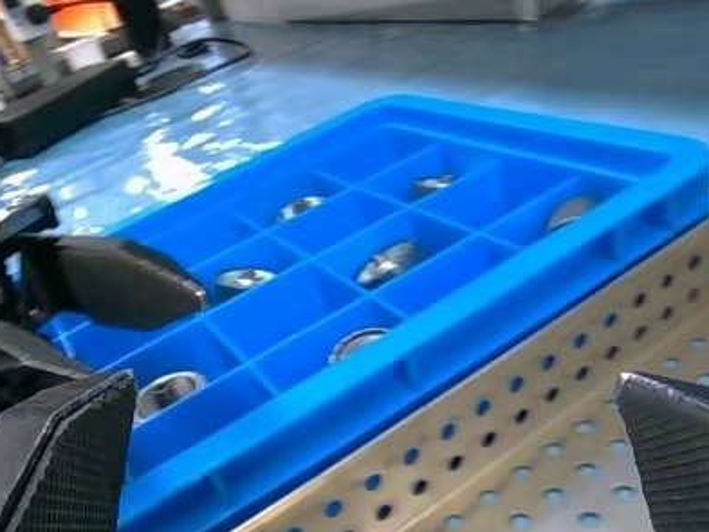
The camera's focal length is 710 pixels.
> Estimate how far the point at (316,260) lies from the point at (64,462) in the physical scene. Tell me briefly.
24 centimeters
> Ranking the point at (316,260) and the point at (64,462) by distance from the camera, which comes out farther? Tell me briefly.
the point at (316,260)
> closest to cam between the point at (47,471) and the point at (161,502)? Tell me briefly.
the point at (47,471)
